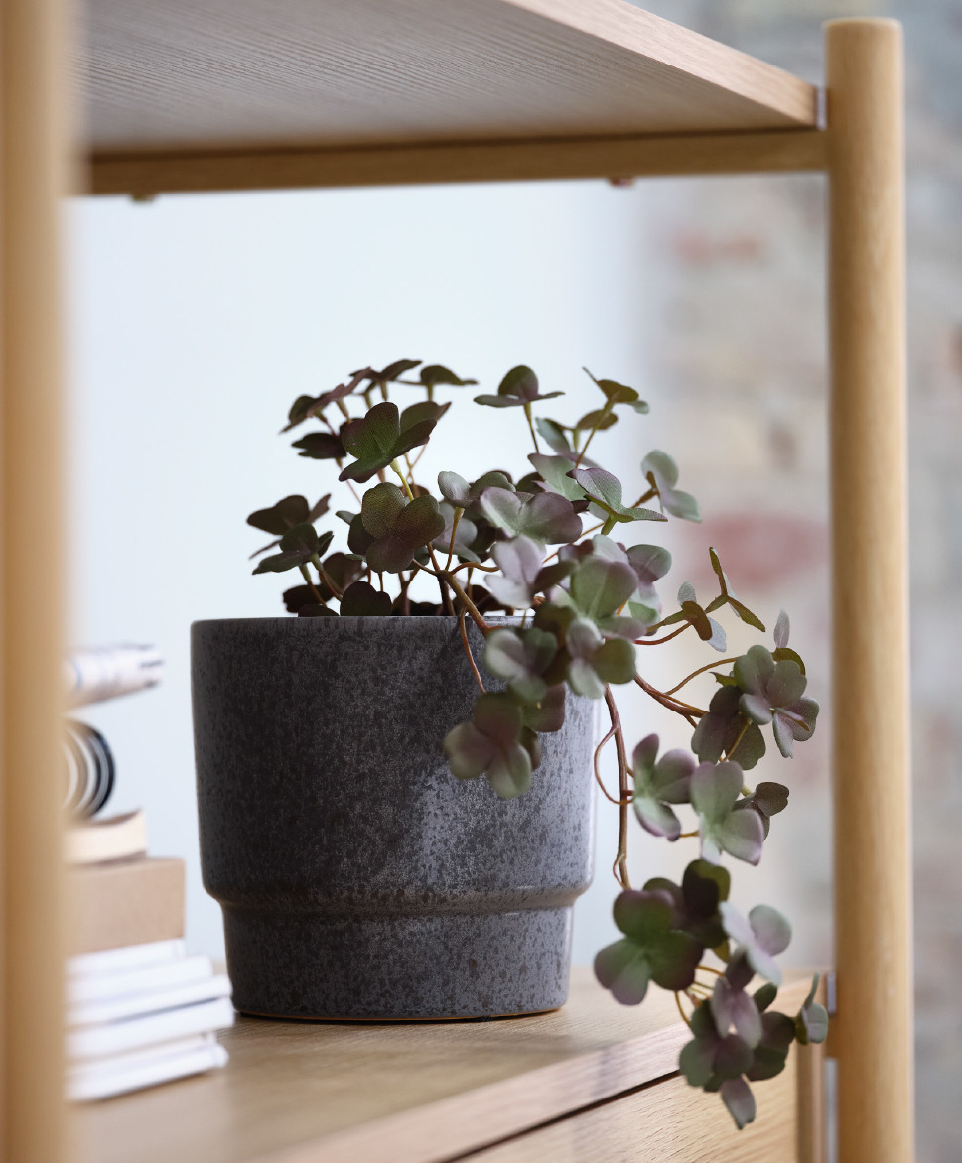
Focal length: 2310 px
Input: The spot at (524,12) and the spot at (498,131): which one is nearer to the camera?
(A) the spot at (524,12)
(B) the spot at (498,131)
Output: (A) the spot at (524,12)
Input: which of the speckled glaze pot at (379,824) and the spot at (841,209) does the camera see from farther away
(A) the spot at (841,209)
(B) the speckled glaze pot at (379,824)
Output: (A) the spot at (841,209)
Input: What distance separates the plant foliage at (585,656) from the camera?
(A) 73.9 centimeters
(B) 45.3 centimeters
(C) 197.1 centimeters
(D) 120.7 centimeters
Output: (A) 73.9 centimeters
Input: Distance of the spot at (652,769) from camera < 200 centimeters?
(A) Yes
(B) No
Output: (A) Yes
